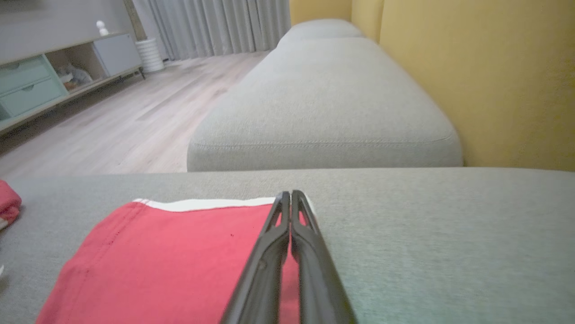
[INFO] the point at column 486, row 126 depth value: 39.3 cm
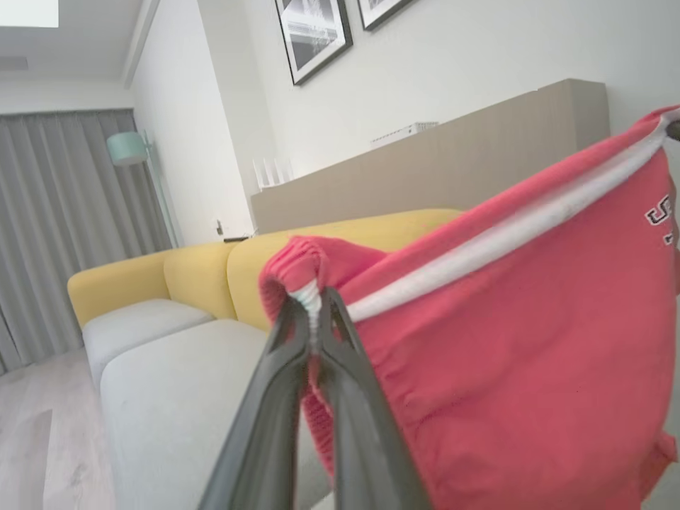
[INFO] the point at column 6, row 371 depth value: 246.2 cm
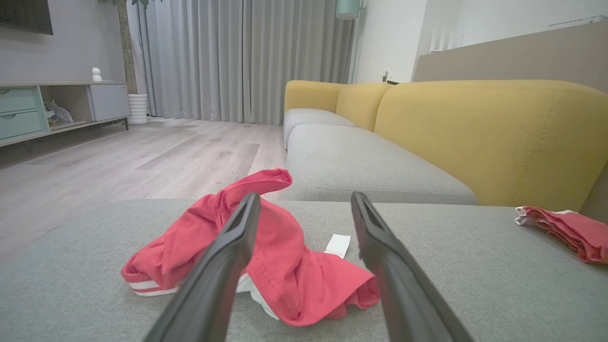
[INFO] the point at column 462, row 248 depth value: 32.2 cm
